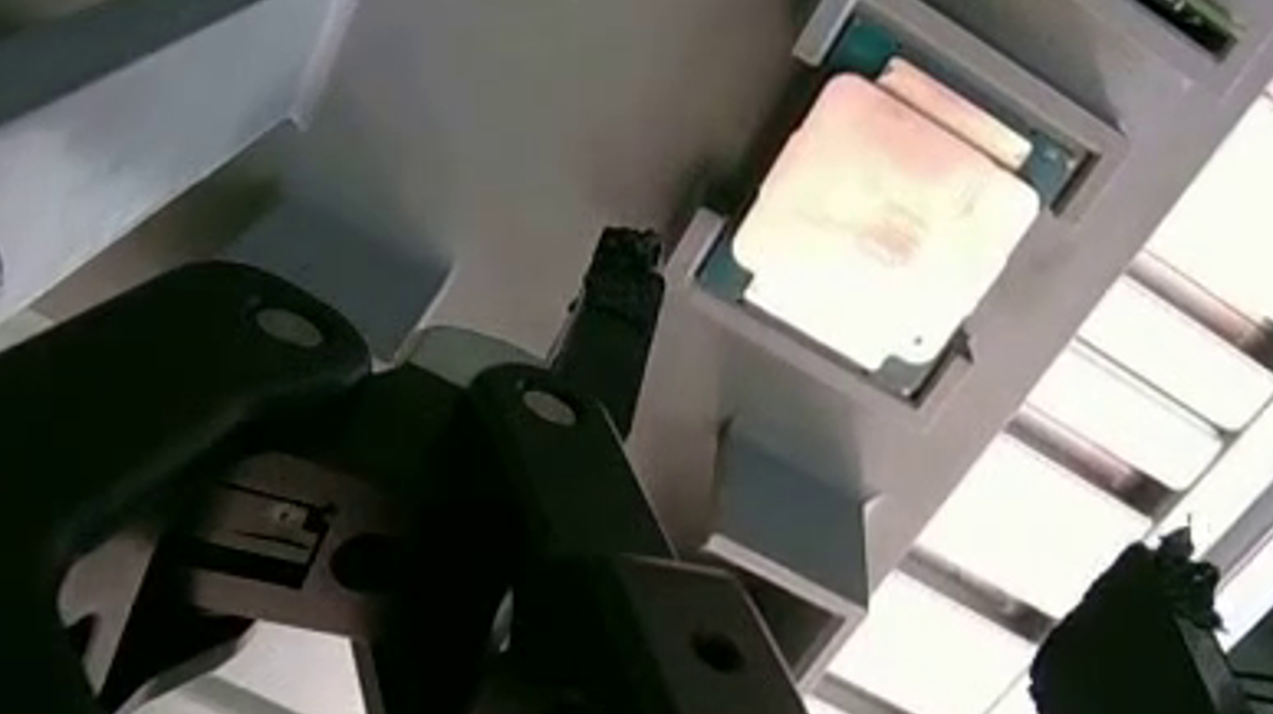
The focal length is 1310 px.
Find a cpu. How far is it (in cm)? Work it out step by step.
Position in the image: (893, 215)
Edges: (811, 341), (961, 98)
Size in the image = sqrt((961 - 811)^2 + (341 - 98)^2) = 286 px
True size: about 4.9 cm
Distance from the camera = focal length * true size / size in the image = 1310 * 4.9 / 286 = 22.4 cm
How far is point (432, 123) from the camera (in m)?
0.232
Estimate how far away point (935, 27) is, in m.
0.210
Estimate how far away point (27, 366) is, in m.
0.086
